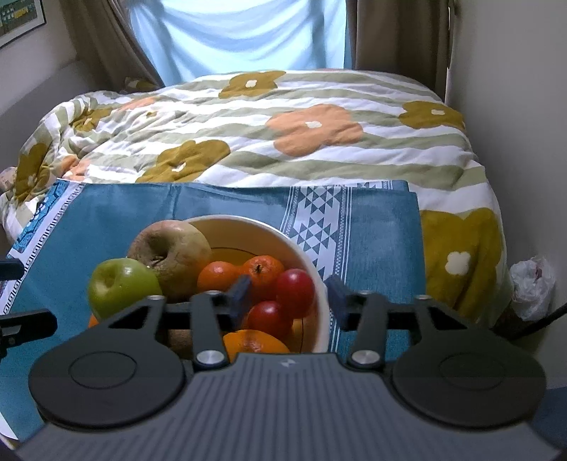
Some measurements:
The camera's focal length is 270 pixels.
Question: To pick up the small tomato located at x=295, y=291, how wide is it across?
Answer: 2.9 cm

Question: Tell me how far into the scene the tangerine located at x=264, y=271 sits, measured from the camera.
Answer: 20.1 cm

